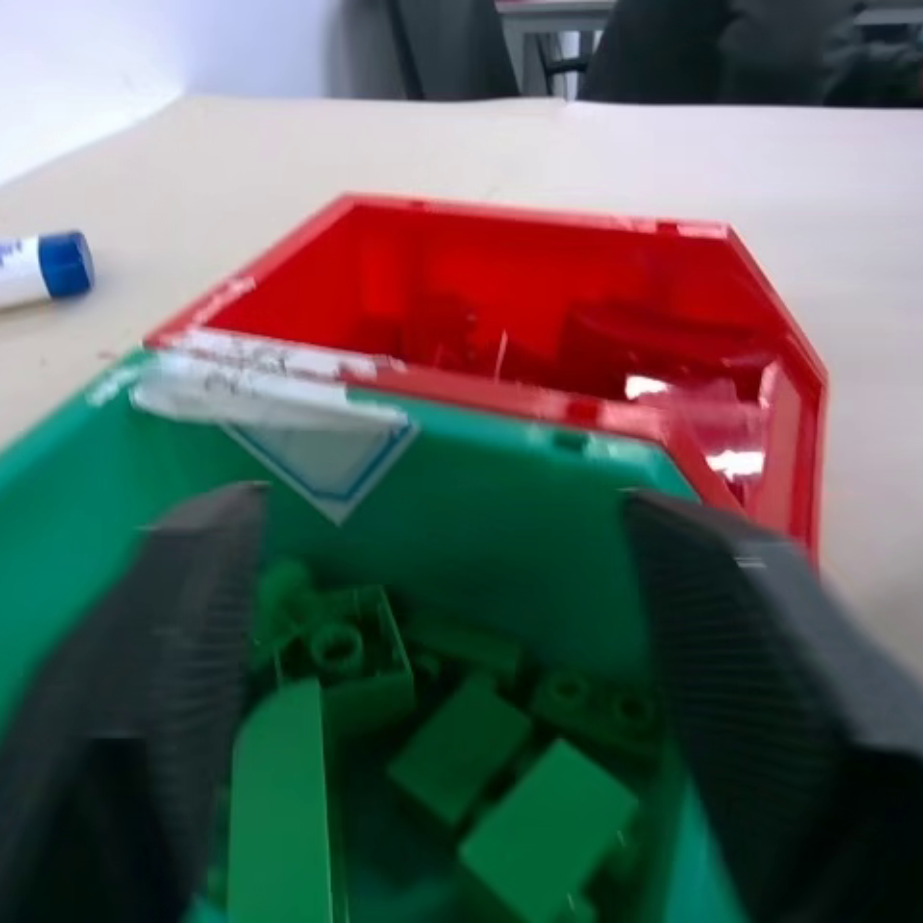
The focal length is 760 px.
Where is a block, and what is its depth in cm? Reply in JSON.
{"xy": [531, 856], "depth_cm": 14.0}
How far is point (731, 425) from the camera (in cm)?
21.7
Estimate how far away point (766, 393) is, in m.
0.23
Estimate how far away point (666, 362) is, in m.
0.25
